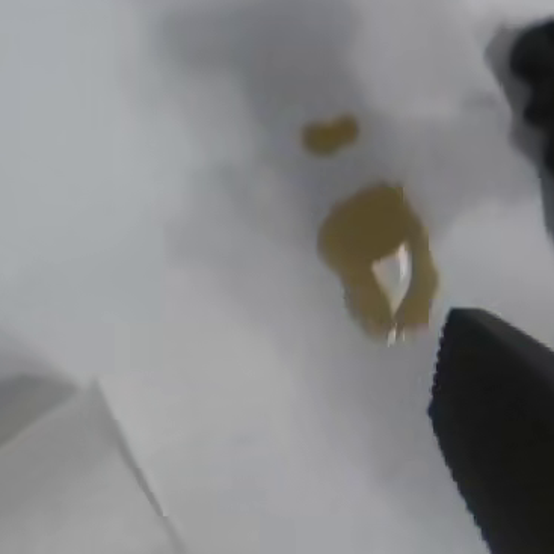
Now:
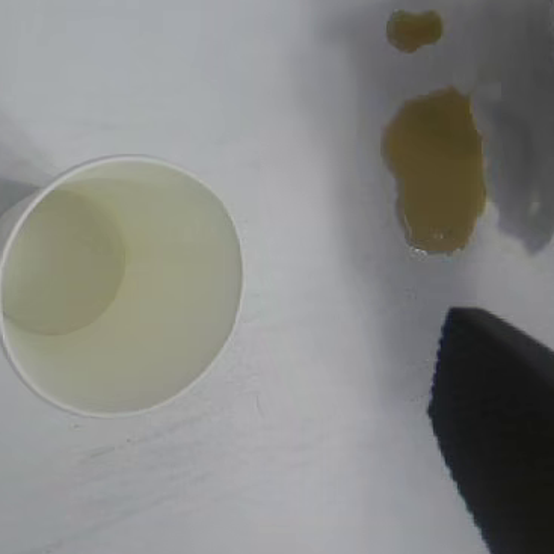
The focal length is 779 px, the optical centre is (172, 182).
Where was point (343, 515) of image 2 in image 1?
out of view
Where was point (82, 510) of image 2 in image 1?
out of view
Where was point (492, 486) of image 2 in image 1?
on the gripper
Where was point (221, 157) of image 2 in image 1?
[161, 298]
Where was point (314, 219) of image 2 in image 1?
[266, 335]
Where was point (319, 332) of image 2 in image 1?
[292, 443]
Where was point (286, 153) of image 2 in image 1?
[225, 278]
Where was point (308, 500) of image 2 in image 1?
out of view
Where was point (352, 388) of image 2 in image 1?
[337, 491]
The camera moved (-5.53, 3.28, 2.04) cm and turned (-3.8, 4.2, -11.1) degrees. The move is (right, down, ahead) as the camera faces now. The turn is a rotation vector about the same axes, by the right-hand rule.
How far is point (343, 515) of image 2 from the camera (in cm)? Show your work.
Same point in image 1: out of view, so can't triangulate
Depth by eye: about 32.9 cm
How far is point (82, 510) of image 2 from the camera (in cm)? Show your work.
Same point in image 1: out of view, so can't triangulate
Depth by eye: about 28.1 cm
